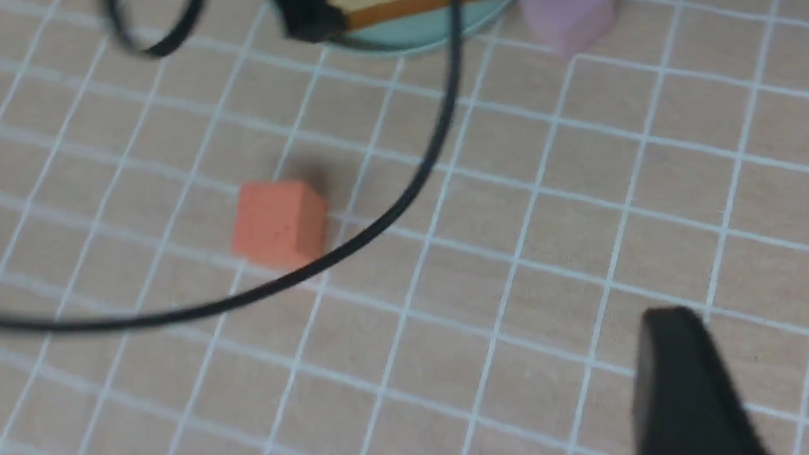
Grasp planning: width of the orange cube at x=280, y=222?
roughly 4.7 cm
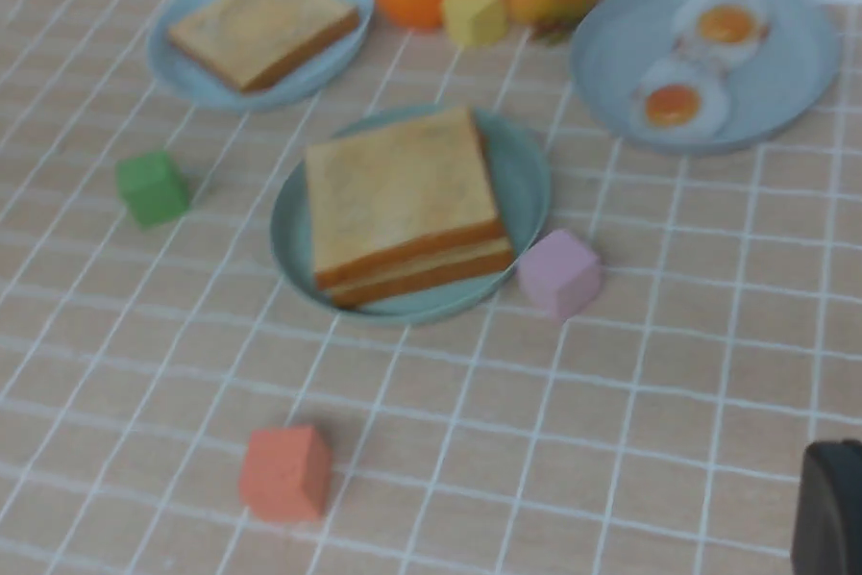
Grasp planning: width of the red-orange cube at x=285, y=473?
roughly 4.9 cm
